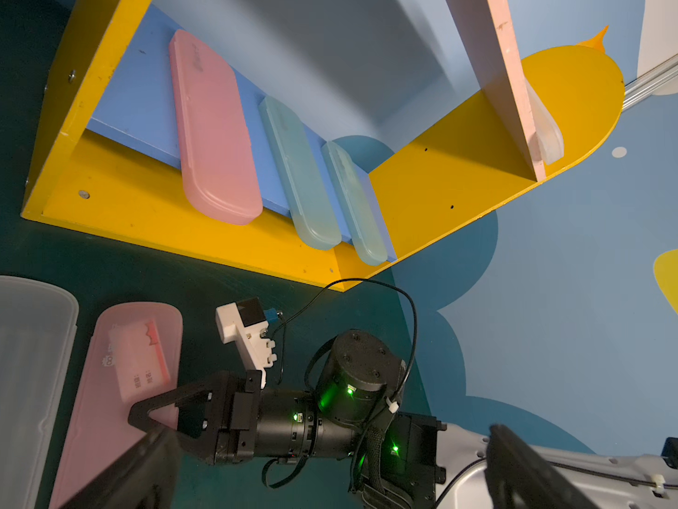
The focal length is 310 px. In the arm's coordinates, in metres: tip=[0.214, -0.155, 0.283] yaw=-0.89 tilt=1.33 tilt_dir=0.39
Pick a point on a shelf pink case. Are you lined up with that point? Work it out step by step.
Shelf pink case: at (219, 177)
Going straight down, the gripper lands at: (53, 504)
Error right in the image ≈ -0.022 m, ignoring height (the point only appears right of the landing spot because of the viewpoint)
Error up in the image ≈ 0.207 m
Image right, in the arm's axes = (cos(yaw), sin(yaw)) = (cos(-0.89), sin(-0.89)) = (0.629, -0.777)
Image up, in the arm's axes = (-sin(yaw), cos(yaw)) = (0.777, 0.629)
Move = error right × image right + error up × image up = -0.022 × (0.629, -0.777) + 0.207 × (0.777, 0.629) = (0.147, 0.147) m
Target = tip + move = (0.214, -0.155) + (0.147, 0.147) = (0.361, -0.008) m
Length of the move = √(0.147² + 0.147²) = 0.208 m
Lined up (within 0.02 m)? 0.208 ≥ 0.02, so no
